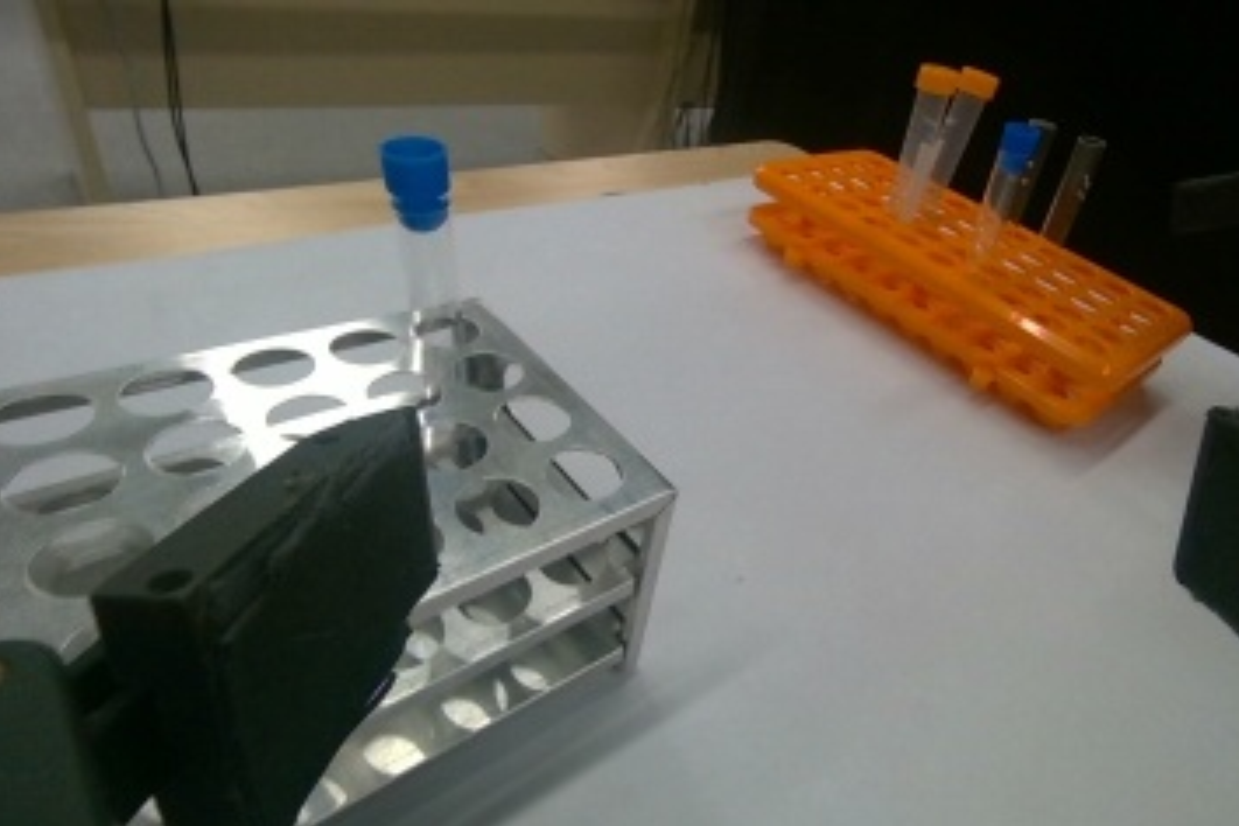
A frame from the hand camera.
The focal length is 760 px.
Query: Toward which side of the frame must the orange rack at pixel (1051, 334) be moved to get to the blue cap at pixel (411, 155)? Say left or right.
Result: Left.
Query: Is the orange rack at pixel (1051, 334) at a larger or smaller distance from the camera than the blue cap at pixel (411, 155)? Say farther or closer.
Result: Farther.
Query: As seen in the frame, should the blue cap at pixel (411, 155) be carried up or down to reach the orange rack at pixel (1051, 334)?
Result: Down.
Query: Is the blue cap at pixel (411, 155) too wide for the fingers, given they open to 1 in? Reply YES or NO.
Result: NO.
